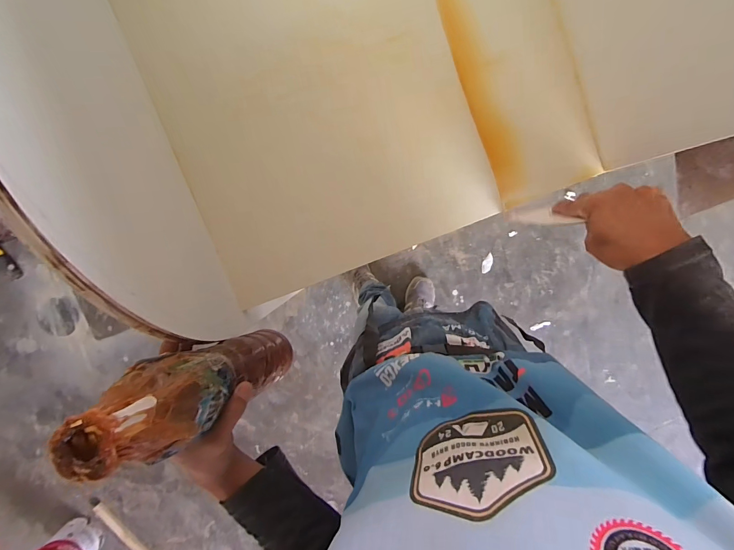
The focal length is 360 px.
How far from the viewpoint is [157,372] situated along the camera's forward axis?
33.9cm

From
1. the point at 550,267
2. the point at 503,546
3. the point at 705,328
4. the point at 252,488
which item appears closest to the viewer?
the point at 503,546

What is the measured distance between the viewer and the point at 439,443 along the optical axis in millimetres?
313

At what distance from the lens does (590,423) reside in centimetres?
31.1

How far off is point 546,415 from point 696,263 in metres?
0.196

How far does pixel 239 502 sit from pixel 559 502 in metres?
0.344

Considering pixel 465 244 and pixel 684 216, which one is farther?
pixel 465 244

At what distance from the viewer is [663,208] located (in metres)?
0.352

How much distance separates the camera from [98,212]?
0.327 meters

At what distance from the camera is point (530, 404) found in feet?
1.209

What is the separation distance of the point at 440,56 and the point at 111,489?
192.1cm

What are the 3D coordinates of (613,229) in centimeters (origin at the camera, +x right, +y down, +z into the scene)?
(25.0, -4.5, 35.3)

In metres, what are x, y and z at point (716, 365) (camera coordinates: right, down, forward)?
(0.316, 0.082, 0.311)

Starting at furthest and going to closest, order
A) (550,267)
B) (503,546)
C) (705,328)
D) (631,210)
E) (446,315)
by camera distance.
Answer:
(550,267) > (446,315) > (631,210) > (705,328) > (503,546)

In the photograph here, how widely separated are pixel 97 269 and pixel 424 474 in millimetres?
312

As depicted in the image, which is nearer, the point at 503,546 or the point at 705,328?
the point at 503,546

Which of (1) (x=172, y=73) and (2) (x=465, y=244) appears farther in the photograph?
(2) (x=465, y=244)

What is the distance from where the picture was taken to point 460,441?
0.995ft

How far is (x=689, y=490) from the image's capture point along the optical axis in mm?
225

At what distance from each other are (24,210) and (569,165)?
0.591 meters

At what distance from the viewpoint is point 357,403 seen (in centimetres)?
48.0

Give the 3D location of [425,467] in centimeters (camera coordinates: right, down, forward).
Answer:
(5.0, 16.1, 29.4)

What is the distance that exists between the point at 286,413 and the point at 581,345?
3.924 feet
